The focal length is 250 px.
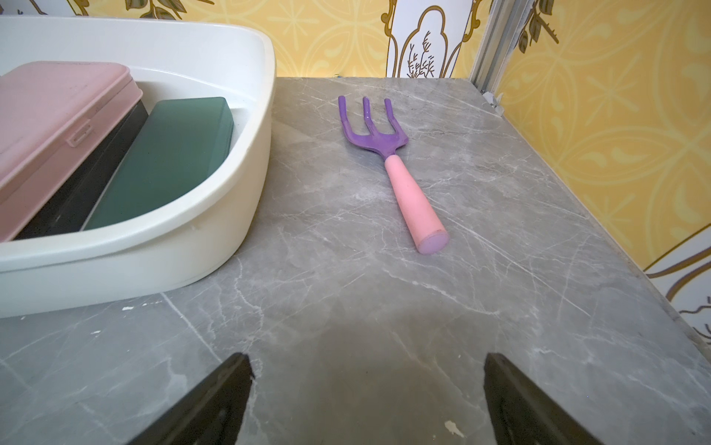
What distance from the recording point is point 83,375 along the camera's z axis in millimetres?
140

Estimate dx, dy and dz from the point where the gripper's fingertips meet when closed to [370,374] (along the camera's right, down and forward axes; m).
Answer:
(0.006, 0.035, 0.056)

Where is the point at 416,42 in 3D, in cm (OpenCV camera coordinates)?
(9.4, -28.4, 42.1)

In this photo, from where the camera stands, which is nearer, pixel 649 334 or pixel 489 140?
pixel 649 334

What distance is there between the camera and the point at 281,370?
0.490 ft

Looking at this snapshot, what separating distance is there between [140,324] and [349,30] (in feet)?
1.42

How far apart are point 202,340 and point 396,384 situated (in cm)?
12.2

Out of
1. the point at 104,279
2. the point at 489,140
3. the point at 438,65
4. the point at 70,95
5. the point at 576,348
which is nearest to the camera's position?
the point at 104,279

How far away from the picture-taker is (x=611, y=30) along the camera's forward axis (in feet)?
0.91

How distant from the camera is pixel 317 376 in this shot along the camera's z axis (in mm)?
149

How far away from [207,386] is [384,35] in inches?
18.81

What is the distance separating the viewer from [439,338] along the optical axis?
16.8 cm

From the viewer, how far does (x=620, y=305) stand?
19.1 centimetres

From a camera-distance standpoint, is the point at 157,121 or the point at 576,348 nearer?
the point at 576,348

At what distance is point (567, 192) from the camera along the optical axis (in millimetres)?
266

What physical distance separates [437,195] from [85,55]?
0.40 m

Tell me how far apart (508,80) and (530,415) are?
0.50 m

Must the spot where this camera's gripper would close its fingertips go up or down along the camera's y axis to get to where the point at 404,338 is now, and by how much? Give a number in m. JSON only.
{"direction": "down", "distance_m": 0.020}

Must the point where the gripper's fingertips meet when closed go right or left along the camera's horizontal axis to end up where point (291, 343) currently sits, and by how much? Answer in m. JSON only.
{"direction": "left", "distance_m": 0.044}

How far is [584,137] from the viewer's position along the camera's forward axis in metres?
0.31

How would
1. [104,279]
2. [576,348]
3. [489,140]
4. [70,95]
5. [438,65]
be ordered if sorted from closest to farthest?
[104,279], [576,348], [70,95], [489,140], [438,65]

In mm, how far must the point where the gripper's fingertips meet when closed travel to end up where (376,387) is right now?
67

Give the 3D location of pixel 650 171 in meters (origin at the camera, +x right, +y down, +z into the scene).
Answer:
(0.292, -0.049, 0.251)

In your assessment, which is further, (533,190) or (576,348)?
(533,190)

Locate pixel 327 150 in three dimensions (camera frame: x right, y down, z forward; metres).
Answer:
(-0.038, -0.077, 0.282)

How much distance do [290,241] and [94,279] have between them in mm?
111

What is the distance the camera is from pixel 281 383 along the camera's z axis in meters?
0.15
